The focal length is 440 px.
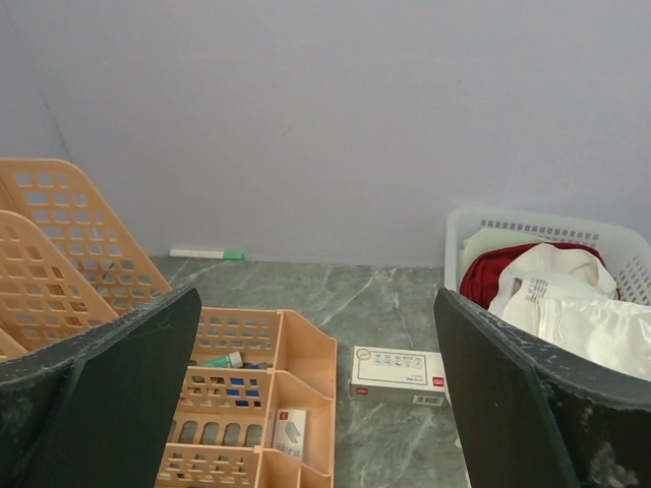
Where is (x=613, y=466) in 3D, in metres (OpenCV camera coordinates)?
(0.038, 0.029, 0.056)

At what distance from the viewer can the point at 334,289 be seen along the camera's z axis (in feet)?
2.141

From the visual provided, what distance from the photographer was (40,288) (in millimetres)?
377

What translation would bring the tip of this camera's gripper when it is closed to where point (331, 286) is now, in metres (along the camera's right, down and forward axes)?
(0.012, 0.045, 0.508)

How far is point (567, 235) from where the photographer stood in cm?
61.2

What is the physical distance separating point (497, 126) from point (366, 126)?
16.7cm

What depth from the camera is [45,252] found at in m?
0.352

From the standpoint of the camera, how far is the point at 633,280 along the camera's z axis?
0.554 meters

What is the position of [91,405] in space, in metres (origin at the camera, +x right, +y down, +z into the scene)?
(-0.045, 0.031, 0.085)

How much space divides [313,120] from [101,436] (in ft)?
1.717

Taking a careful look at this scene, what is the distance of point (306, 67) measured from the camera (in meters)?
0.531

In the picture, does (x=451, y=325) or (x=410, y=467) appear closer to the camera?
(x=451, y=325)

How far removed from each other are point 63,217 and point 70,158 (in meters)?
0.244

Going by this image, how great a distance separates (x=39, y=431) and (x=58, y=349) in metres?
0.027

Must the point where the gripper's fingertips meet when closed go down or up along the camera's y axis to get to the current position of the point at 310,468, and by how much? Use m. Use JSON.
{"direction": "down", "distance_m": 0.183}

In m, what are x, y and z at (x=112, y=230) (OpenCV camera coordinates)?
(-0.210, -0.013, 0.435)

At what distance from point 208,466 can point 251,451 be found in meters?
0.049

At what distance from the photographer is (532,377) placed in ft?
0.254

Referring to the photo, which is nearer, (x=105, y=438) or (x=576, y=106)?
(x=105, y=438)

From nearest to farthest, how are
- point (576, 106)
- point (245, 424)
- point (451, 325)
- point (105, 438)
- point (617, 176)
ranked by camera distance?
point (105, 438)
point (451, 325)
point (245, 424)
point (576, 106)
point (617, 176)

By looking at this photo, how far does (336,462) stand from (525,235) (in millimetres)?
401

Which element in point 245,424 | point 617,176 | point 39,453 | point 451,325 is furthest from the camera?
point 617,176

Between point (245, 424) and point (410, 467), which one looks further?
point (245, 424)

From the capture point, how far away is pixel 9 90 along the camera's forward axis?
1.705 ft

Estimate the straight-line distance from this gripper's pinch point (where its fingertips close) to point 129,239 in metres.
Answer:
0.351

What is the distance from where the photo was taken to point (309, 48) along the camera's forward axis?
0.518 m

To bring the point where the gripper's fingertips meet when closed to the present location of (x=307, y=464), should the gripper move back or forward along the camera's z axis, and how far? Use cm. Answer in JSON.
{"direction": "forward", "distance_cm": 26.9}
